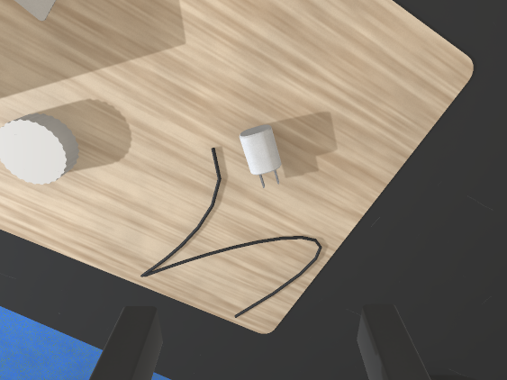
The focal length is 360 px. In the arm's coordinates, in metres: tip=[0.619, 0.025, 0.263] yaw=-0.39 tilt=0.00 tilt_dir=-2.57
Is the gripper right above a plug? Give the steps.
Plug: at (260, 150)
Spot straight below the gripper: (260, 151)
Offset right in the image ~ 0.001 m
Offset up in the image ~ 0.001 m
Image right, in the arm's axes = (cos(yaw), sin(yaw)) = (cos(-0.39), sin(-0.39)) = (0.925, -0.380)
Image up, in the arm's axes = (-sin(yaw), cos(yaw)) = (0.380, 0.925)
Move = offset right * image right + offset up * image up = 0.001 * (0.925, -0.380) + 0.001 * (0.380, 0.925) = (0.001, 0.001) m
New position = tip + move = (0.619, 0.025) + (0.001, 0.001) = (0.620, 0.026) m
Length of the move = sqrt(0.001**2 + 0.001**2) = 0.001 m
Lined up (within 0.02 m)? 0.001 < 0.02, so yes
